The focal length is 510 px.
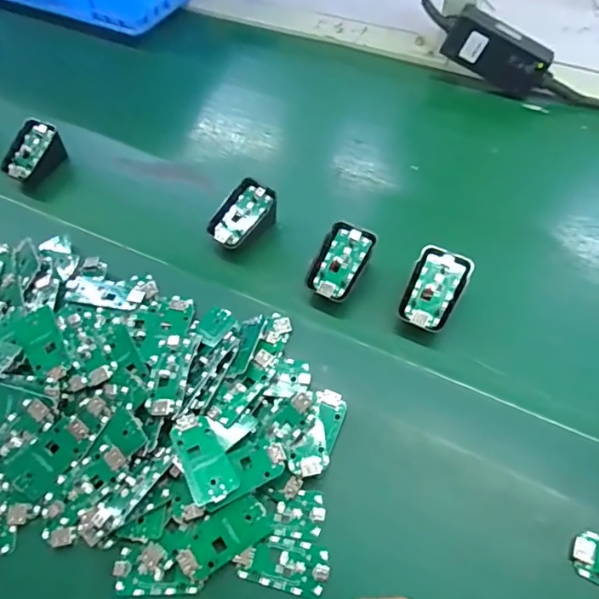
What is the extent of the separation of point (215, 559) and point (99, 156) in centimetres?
44.8

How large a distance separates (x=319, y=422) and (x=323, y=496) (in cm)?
5.2

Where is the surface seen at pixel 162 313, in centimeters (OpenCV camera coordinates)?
(-11.7, 1.2, 43.2)

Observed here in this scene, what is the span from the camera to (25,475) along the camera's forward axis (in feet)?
1.181

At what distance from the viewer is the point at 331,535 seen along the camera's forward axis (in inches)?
13.67

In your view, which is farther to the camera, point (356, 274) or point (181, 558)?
point (356, 274)

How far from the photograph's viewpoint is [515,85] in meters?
0.581

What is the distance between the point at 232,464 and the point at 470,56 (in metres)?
0.510

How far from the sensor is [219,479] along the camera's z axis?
13.57 inches

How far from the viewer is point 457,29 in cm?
56.7

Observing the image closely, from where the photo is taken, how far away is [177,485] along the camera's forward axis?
357 mm

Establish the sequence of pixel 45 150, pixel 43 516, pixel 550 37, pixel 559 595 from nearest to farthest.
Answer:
1. pixel 559 595
2. pixel 43 516
3. pixel 45 150
4. pixel 550 37

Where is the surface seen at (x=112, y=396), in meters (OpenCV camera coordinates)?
(-0.142, 0.074, 0.383)

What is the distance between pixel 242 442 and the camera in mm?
368

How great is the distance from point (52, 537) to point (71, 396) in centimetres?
10.0

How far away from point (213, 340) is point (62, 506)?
16.1 centimetres

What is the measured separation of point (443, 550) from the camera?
0.341 meters

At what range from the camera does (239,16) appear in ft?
2.375

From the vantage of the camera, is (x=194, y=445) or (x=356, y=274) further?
(x=356, y=274)

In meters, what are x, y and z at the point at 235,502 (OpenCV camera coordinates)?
(-0.045, 0.142, 0.351)

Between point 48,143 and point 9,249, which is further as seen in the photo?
point 48,143

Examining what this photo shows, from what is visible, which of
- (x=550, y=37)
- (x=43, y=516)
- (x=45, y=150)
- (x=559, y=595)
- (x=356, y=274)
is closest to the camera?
(x=559, y=595)

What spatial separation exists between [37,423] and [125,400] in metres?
0.063
